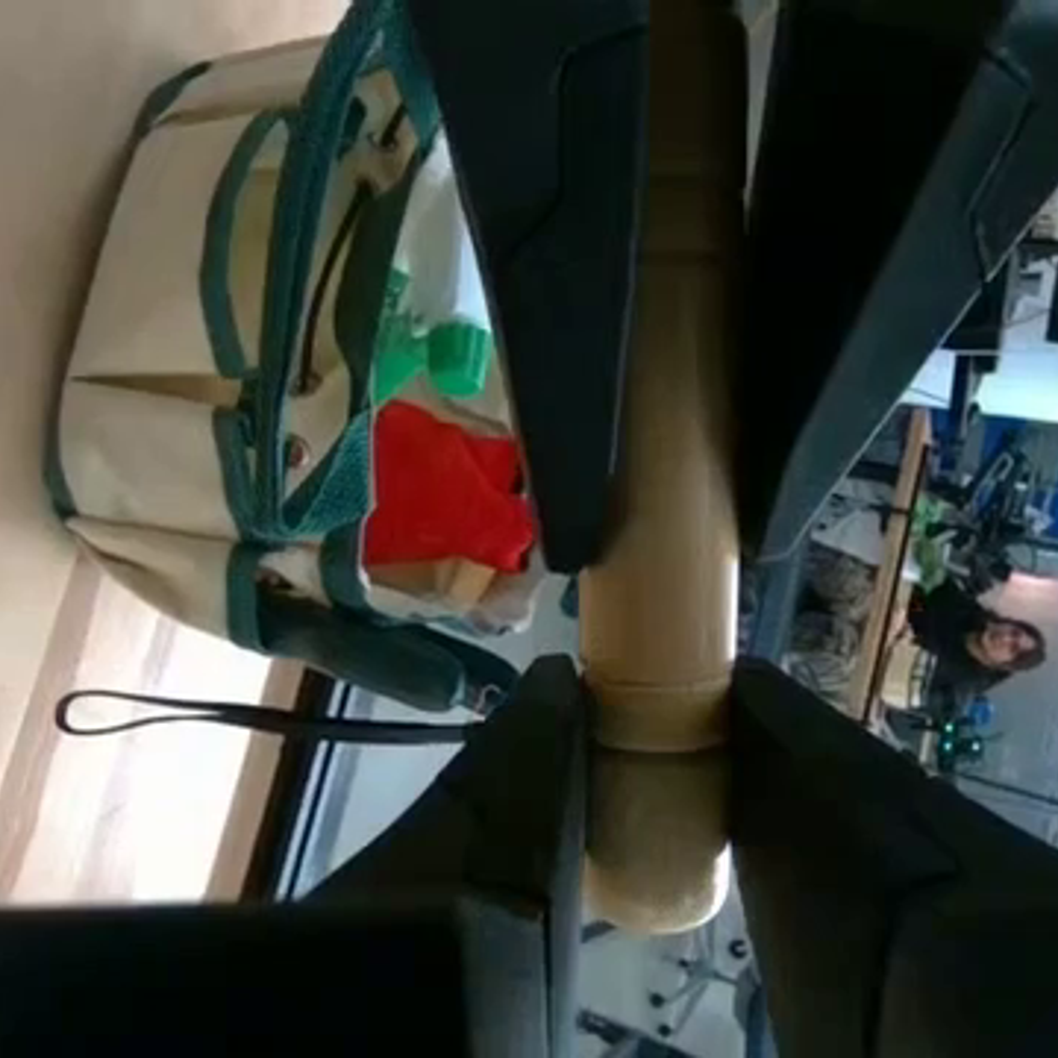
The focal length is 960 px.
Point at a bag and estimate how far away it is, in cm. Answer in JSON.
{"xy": [213, 424], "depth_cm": 27.1}
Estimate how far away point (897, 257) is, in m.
0.084
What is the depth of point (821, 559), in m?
3.252
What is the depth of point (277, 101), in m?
0.279
